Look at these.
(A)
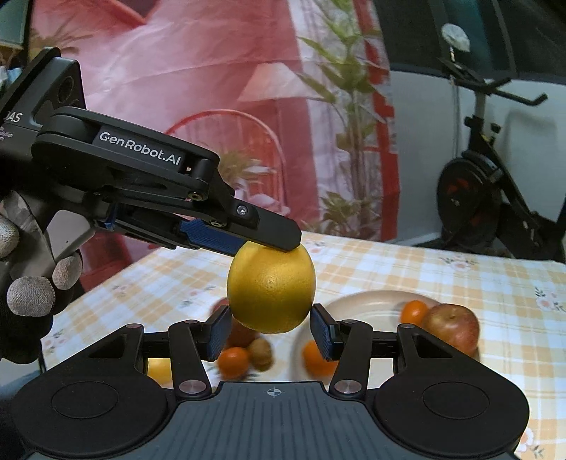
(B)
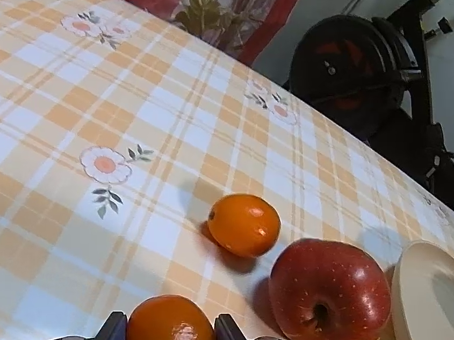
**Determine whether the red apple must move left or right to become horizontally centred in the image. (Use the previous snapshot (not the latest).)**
left

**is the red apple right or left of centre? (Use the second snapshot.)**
right

